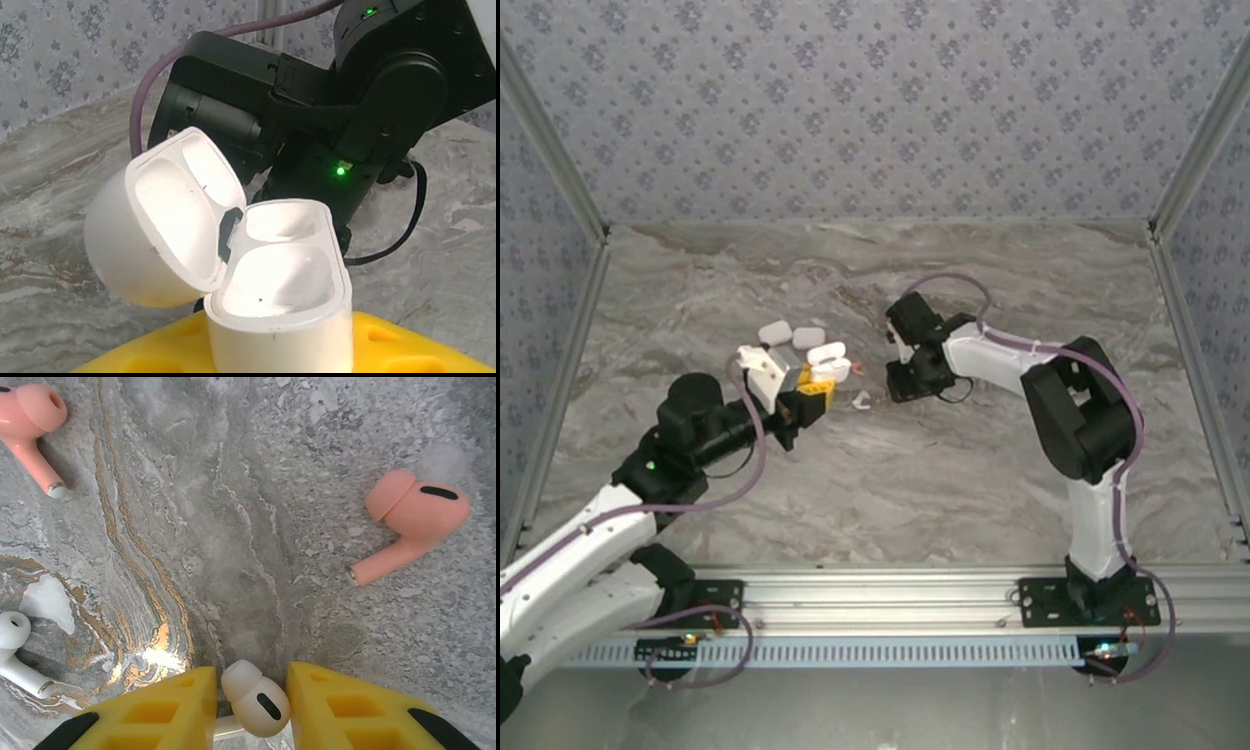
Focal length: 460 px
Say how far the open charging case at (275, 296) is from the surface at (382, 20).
Approx. 0.156 m.

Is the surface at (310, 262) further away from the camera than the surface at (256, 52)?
No.

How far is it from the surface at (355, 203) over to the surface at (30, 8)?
Approx. 0.506 m.

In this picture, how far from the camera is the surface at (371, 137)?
Approx. 0.208 m.

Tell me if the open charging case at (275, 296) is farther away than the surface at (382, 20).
No.

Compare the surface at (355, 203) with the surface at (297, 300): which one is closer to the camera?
The surface at (297, 300).

